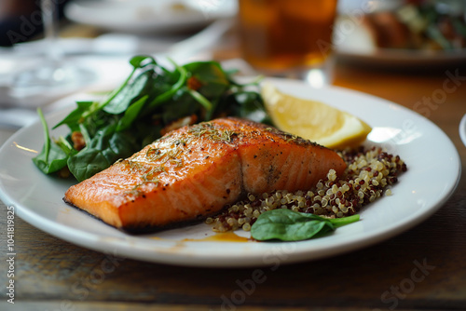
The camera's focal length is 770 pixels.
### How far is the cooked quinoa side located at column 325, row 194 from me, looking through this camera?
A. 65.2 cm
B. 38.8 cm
B. 38.8 cm

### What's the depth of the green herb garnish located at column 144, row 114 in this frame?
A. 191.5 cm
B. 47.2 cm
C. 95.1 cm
B. 47.2 cm

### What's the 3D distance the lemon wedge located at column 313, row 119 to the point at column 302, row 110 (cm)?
1.2 cm.

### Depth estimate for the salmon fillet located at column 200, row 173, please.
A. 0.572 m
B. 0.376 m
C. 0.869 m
B. 0.376 m

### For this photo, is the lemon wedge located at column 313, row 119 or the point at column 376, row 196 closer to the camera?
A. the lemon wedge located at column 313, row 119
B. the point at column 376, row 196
B. the point at column 376, row 196

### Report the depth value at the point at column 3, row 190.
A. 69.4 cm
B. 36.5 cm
B. 36.5 cm

